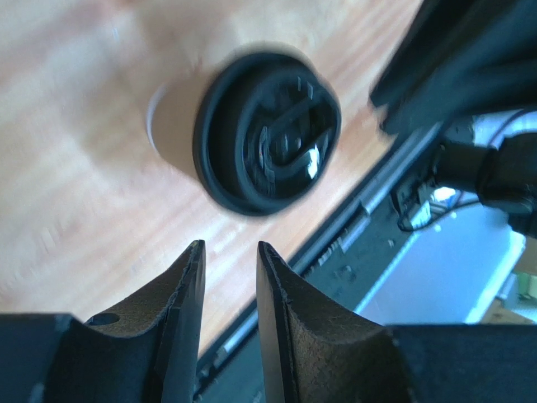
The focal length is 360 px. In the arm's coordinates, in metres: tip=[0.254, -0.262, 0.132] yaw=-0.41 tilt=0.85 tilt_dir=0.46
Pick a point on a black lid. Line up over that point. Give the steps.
Black lid: at (265, 135)
Where the gripper would land: (123, 193)
Gap right in the picture: about 0.029 m
Gap up in the picture: about 0.045 m
Picture right, in the arm's axes = (cos(yaw), sin(yaw)) = (cos(-0.41), sin(-0.41)) = (0.917, -0.399)
Picture up, in the arm's axes = (-sin(yaw), cos(yaw)) = (0.399, 0.917)
Move = gap right * picture right + gap up * picture up = 0.029 * (0.917, -0.399) + 0.045 * (0.399, 0.917) = (0.045, 0.030) m
Target = tip + move = (0.254, -0.262) + (0.045, 0.030) = (0.299, -0.232) m
Length of the move = sqrt(0.045^2 + 0.030^2) = 0.054 m
Lined up to begin with (within 0.02 m)? 0.054 >= 0.02, so no
